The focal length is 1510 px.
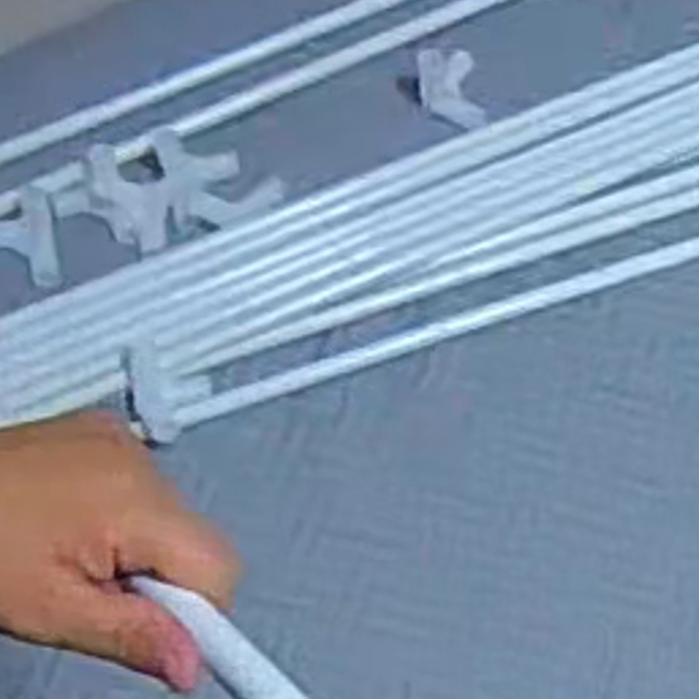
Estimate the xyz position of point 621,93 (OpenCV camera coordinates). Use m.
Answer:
(0.201, -0.188, 1.135)

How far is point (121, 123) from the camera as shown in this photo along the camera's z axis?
114.4 cm

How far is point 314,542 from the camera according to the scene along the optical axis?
1.003 meters

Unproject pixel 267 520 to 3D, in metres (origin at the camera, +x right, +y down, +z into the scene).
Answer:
(-0.055, 0.115, 1.008)

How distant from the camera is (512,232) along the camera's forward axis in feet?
3.600

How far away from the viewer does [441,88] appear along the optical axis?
45.31 inches

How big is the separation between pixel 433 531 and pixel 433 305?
167mm

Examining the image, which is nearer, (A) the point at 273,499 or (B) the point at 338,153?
(A) the point at 273,499

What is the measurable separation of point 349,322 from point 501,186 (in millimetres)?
157

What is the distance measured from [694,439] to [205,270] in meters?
0.362

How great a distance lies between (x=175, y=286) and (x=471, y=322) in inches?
8.33

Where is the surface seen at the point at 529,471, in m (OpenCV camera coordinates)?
(0.121, 0.083, 1.020)

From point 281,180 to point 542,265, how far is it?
0.670 ft

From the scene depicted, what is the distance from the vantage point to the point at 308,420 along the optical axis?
103.7cm

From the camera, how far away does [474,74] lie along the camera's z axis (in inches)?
45.66

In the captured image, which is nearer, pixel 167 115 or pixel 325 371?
pixel 325 371

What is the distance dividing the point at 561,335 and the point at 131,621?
649 mm

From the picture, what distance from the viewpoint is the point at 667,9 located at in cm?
117.9

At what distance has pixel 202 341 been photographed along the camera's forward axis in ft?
3.458

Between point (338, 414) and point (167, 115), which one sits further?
point (167, 115)

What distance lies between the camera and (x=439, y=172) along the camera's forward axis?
112.3cm
